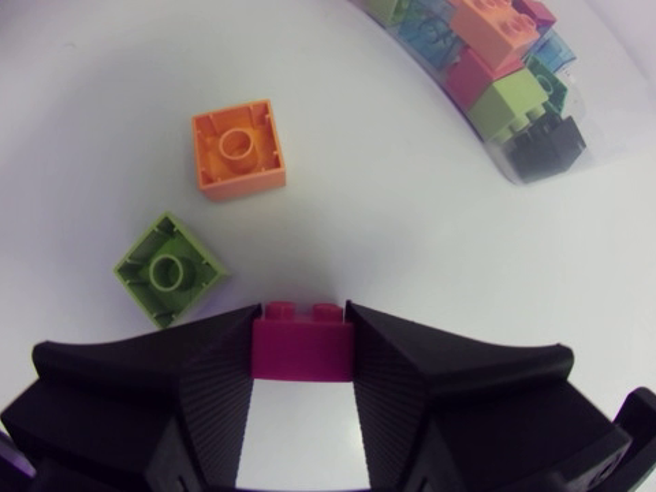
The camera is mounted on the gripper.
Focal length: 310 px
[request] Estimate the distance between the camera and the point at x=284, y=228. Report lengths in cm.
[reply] Roughly 13 cm.
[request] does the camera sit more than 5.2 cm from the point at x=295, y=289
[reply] Yes
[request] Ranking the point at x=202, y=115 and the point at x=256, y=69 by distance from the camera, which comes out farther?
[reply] It would be the point at x=256, y=69.
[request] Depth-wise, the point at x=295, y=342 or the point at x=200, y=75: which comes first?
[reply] The point at x=295, y=342 is closer to the camera.
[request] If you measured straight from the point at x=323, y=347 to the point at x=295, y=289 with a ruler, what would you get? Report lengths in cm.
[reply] They're about 4 cm apart.
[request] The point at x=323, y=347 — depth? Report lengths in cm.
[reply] Roughly 9 cm from the viewpoint.
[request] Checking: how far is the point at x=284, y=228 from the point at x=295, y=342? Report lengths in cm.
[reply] My estimate is 5 cm.
